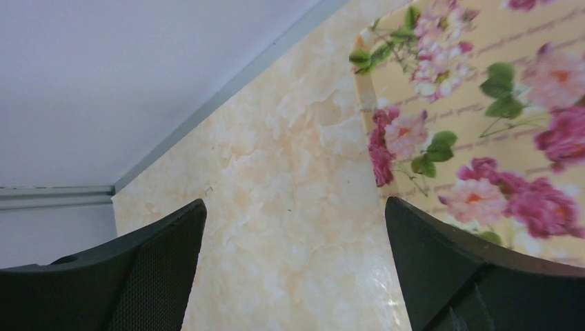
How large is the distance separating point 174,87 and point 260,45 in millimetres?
117

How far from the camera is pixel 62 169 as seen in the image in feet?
1.502

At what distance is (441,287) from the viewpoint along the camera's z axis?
9.1 centimetres

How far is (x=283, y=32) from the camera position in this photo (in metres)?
0.309

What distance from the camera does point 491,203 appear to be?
0.610ft

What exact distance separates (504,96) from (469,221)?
8.1cm

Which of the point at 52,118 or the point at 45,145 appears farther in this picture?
the point at 45,145

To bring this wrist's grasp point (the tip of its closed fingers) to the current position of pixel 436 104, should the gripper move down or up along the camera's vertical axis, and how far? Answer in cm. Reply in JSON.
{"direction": "up", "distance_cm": 6.2}

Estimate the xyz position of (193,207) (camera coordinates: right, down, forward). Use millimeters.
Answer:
(-45, 19, 130)

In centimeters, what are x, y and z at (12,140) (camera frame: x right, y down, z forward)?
(-34.6, -3.1, 35.8)

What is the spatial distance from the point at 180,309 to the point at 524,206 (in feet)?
0.633

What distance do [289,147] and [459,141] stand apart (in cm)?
15.0

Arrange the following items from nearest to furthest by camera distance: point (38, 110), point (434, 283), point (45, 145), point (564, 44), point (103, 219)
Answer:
point (434, 283)
point (564, 44)
point (38, 110)
point (45, 145)
point (103, 219)

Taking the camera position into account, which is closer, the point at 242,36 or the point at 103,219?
the point at 242,36

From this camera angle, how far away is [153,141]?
18.07 inches

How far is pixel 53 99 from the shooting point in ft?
1.028

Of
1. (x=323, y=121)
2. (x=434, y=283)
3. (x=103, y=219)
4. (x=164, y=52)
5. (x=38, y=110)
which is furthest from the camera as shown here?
(x=103, y=219)

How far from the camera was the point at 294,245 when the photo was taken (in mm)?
286

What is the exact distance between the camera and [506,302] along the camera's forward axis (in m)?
0.063

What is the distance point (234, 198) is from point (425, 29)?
0.813 ft

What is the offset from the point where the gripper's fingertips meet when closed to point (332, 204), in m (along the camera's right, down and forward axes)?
(0.030, 0.015, 0.112)

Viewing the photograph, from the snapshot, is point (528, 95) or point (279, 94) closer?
point (528, 95)

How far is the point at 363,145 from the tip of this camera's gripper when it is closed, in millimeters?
114

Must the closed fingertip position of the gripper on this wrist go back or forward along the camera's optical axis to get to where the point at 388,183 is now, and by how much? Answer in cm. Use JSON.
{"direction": "forward", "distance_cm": 7.1}

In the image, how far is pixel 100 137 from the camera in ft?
1.333

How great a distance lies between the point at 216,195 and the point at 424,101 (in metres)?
0.253

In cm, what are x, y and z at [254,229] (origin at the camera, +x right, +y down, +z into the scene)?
(-4.6, 6.9, 31.9)
